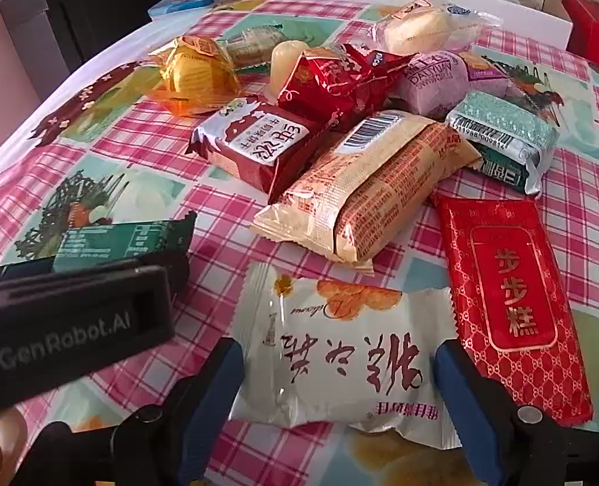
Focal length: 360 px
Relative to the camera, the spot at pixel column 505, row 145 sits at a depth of 6.1 in.
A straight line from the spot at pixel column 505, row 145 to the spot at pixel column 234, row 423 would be 7.1 in long.
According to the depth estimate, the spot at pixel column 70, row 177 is 9.1 in from the camera.
